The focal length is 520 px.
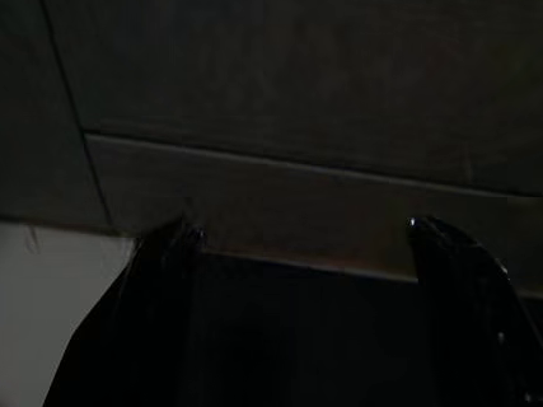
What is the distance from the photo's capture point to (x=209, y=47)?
0.415 meters

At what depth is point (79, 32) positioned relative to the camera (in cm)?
41.5

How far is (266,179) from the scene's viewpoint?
594 millimetres

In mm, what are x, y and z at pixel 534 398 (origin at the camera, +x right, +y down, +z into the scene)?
(34, 25, 67)

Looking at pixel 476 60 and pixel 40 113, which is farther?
pixel 40 113

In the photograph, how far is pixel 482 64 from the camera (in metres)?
0.396

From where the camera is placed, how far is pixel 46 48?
437mm

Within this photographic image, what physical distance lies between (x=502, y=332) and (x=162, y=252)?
54 millimetres

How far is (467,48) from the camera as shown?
15.12 inches

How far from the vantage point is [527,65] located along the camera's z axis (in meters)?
0.393

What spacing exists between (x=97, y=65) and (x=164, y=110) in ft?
0.251

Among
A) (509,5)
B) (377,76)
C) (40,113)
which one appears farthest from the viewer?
(40,113)

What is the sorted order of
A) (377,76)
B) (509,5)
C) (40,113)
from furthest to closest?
(40,113), (377,76), (509,5)

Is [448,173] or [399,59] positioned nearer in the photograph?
[399,59]

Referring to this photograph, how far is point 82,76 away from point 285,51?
0.194 metres

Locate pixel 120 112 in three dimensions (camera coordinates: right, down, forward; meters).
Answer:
(-0.151, -0.091, 0.508)

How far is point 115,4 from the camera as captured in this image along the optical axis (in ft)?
1.258

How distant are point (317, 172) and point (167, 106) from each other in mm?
177

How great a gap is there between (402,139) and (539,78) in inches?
5.16

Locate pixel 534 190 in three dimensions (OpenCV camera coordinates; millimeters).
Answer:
(278, -15, 546)

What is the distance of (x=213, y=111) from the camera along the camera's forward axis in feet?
1.612

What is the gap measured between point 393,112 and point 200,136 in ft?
0.644

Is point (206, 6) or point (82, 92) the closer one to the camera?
point (206, 6)
